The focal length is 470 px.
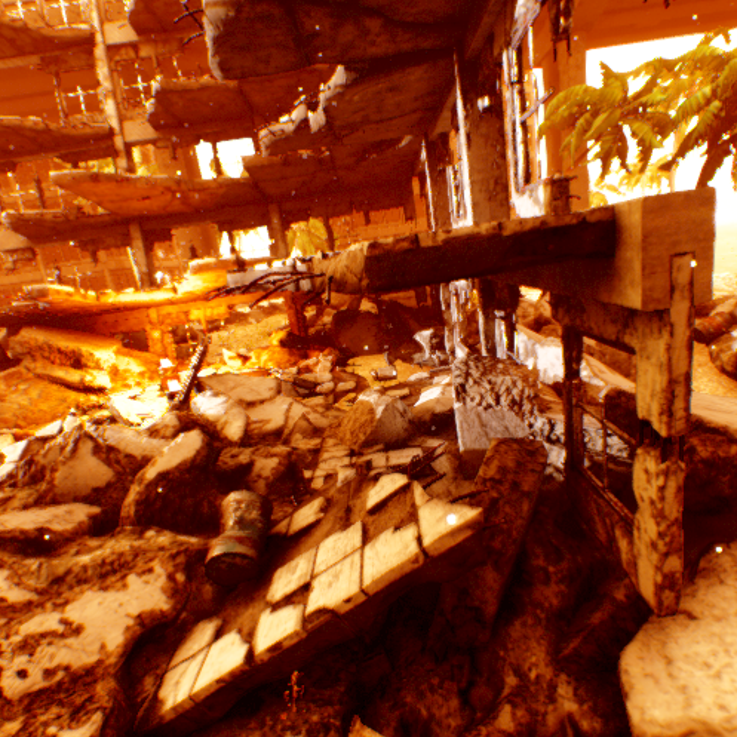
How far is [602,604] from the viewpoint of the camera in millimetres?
4306

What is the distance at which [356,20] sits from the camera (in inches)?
233

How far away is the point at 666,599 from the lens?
11.2 ft

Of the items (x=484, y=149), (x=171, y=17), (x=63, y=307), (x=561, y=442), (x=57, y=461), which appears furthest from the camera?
(x=171, y=17)

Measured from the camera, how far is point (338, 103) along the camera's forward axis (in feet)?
26.6

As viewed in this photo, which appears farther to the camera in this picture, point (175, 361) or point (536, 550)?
point (175, 361)

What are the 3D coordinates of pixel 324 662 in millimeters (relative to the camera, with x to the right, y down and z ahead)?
(-411, 2801, 4393)

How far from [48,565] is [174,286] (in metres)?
12.1

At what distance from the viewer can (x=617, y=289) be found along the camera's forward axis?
3213 millimetres

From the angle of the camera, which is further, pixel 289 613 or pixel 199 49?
pixel 199 49

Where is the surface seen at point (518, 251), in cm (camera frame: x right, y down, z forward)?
(103, -79, 323)

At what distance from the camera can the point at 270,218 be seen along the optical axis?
57.5 feet

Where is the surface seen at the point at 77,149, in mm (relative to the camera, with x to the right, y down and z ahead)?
(-10107, -7622, 17811)

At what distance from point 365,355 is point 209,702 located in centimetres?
1194

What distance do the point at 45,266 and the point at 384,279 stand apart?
47020 millimetres

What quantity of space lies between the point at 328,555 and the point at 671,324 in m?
3.31

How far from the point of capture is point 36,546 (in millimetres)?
5523

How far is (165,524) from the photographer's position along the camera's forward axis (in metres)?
5.99

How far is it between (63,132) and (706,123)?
25.7 metres

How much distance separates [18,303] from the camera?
51.8 ft

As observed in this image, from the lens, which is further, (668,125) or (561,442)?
(668,125)

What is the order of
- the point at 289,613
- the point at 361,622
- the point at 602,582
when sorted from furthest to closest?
1. the point at 602,582
2. the point at 289,613
3. the point at 361,622

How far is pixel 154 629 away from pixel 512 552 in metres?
3.52
